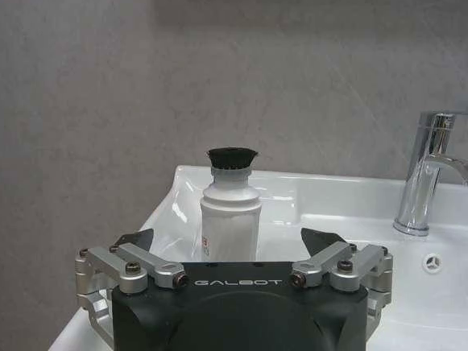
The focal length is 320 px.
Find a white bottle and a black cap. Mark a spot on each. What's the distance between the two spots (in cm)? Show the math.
White bottle: at (230, 202), depth ≈ 19.4 cm
Black cap: at (227, 158), depth ≈ 19.7 cm
Difference in the image plane ≈ 2.7 cm
Depth difference = 19.7 - 19.4 = 0.3 cm
Straight-line distance = √(difference in the image plane² + depth difference²) = √(2.7² + 0.3²) = 2.7 cm
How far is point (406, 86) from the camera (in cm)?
54.5
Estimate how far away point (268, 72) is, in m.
0.55
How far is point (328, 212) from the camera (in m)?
0.55
